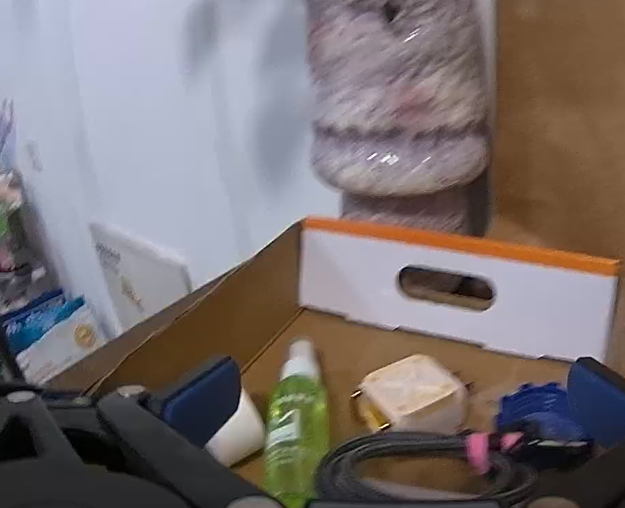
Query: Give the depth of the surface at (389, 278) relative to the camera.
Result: around 348 mm
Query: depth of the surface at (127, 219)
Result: around 969 mm
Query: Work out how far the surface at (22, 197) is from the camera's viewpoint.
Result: around 1499 mm
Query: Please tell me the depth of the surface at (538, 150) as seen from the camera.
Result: around 315 mm
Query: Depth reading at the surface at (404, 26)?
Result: around 287 mm
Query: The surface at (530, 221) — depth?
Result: around 339 mm
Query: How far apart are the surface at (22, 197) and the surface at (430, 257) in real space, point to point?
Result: around 1585 mm
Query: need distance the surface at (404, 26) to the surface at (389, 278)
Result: around 168 mm
